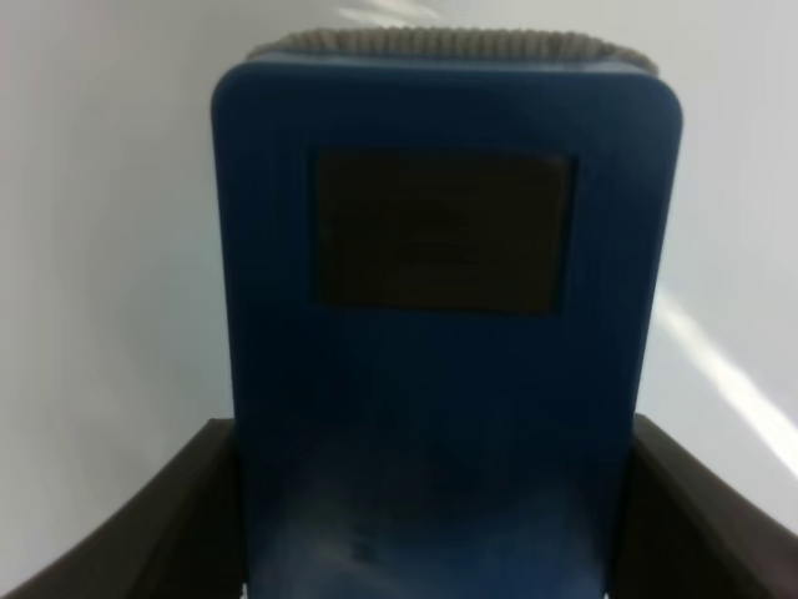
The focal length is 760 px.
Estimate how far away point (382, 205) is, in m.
0.090
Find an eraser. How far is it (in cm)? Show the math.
Location: (442, 325)
Edge pixels: (227, 314), (650, 314)
Span in pixels = 650 - 227 = 423 px
Real span ≈ 5.3 cm
Distance from the camera = focal length · real span / span in pixels = 760 · 5.3 / 423 = 9.5 cm
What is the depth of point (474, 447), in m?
0.099
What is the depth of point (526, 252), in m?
0.090
